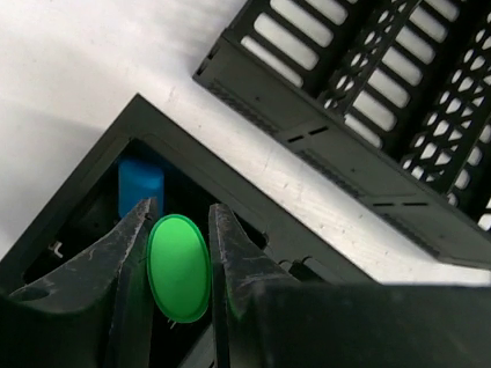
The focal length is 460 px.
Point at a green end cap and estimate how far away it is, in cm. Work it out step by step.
Location: (178, 264)
Opposite edges: (178, 215), (178, 322)
Span in pixels = 322 − 215 = 107 px
True span ≈ 2.7 cm
Depth = focal length × true span ÷ span in pixels = 460 × 2.7 ÷ 107 = 11.6 cm
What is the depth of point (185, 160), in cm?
20.1
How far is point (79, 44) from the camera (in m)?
0.327
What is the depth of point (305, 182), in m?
0.351
